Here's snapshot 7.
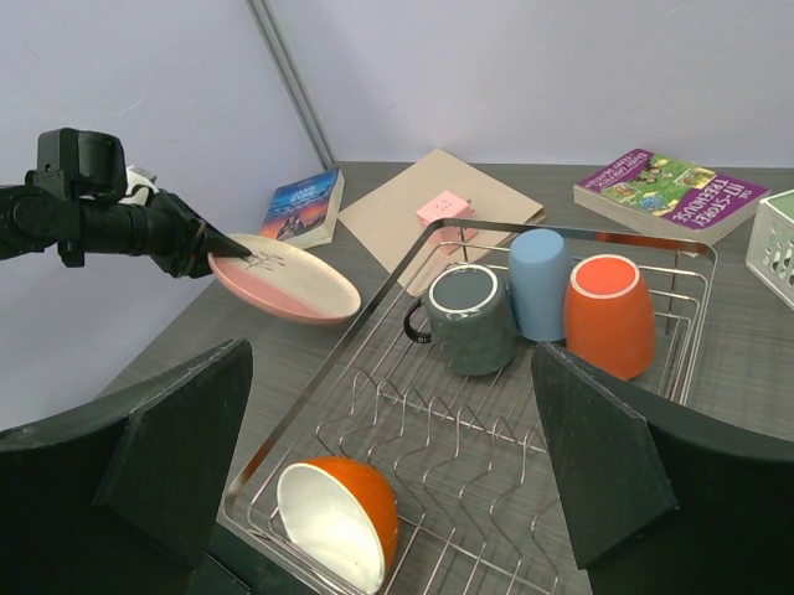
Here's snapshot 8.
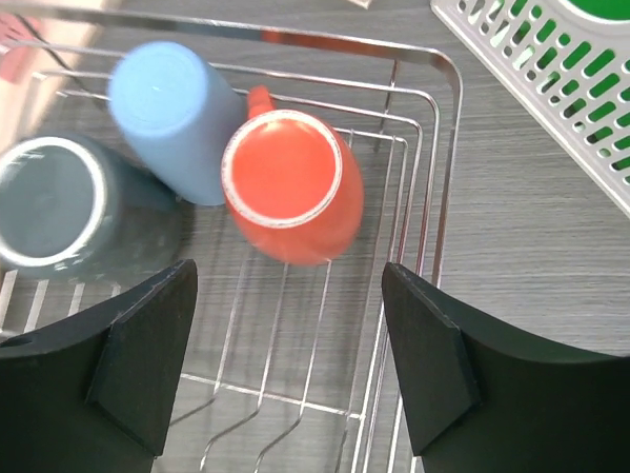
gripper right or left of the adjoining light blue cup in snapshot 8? Right.
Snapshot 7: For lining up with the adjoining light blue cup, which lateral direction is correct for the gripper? Right.
